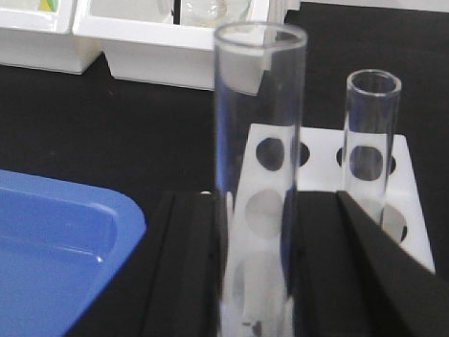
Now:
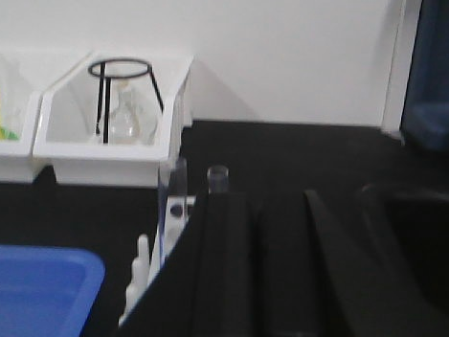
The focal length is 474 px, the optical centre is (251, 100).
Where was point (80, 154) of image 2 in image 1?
[136, 36]
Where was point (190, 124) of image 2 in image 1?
[296, 8]
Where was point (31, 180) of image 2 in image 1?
[79, 70]
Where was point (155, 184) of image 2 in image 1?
[240, 88]
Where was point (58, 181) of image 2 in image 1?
[113, 74]
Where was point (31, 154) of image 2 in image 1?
[70, 31]
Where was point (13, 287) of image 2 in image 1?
[19, 234]
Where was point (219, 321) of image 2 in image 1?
on the gripper
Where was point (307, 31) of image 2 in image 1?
out of view
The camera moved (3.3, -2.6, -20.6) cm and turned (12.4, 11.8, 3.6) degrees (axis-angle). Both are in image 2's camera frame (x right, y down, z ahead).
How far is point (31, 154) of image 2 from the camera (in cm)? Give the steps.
In image 1: (70, 31)
Lens distortion: small
With the camera's turn undone = (70, 31) rotated by (-12.4, -11.8, -3.6) degrees = (-53, 149)
Shift in x = -53 − 31 = -84 px
Pixels from centre = -53 − 251 = -304 px
Depth = (focal length × move right − pixels from centre × move ahead) ÷ shift = (474 × 3.3 − (-304) × (-20.6)) ÷ (-84) = (1564.2 − 6262.4) ÷ (-84) = -4698.2 ÷ (-84) = 55.9 cm
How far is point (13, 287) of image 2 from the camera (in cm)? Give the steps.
In image 1: (19, 234)
Lens distortion: small
With the camera's turn undone = (19, 234) rotated by (-12.4, -11.8, -3.6) degrees = (-137, 407)
Shift in x = -137 − 13 = -150 px
Pixels from centre = -137 − 251 = -388 px
Depth = (focal length × move right − pixels from centre × move ahead) ÷ shift = (474 × 3.3 − (-388) × (-20.6)) ÷ (-150) = (1564.2 − 7992.8) ÷ (-150) = -6428.6 ÷ (-150) = 42.9 cm
